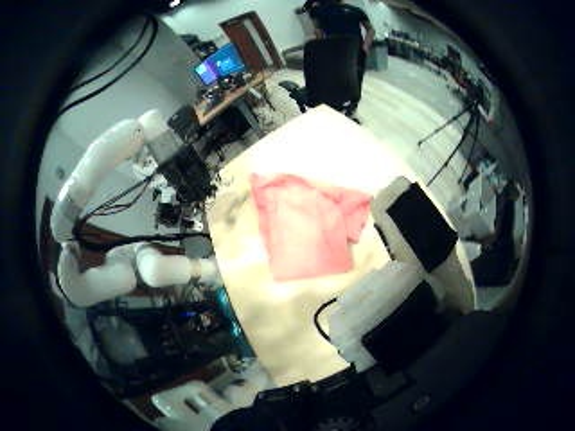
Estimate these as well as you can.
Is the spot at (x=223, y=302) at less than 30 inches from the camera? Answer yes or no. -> yes
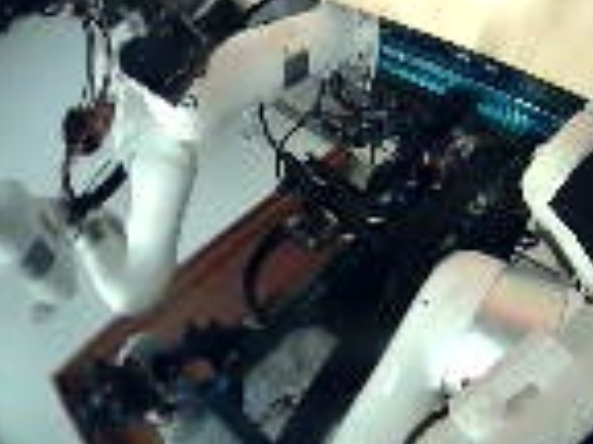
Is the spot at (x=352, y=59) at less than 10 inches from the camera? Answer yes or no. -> no
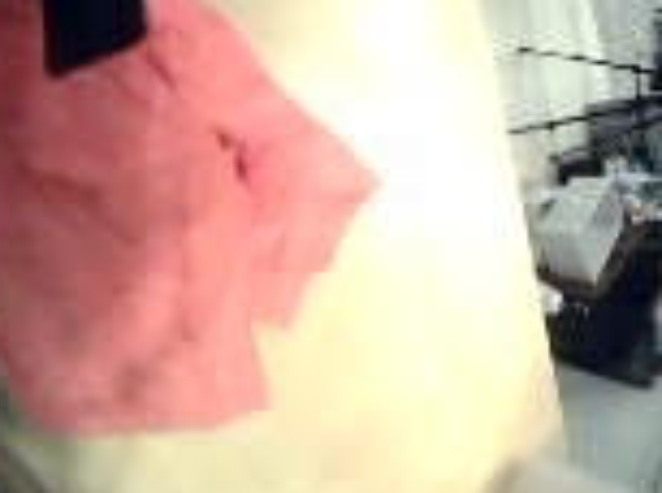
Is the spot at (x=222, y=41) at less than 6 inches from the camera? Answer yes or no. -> no
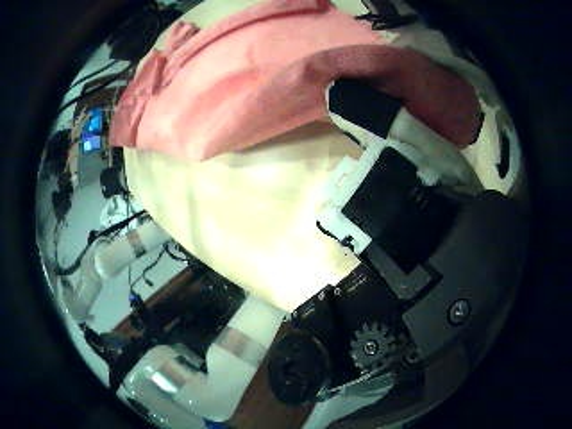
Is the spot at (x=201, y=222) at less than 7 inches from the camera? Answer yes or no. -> no
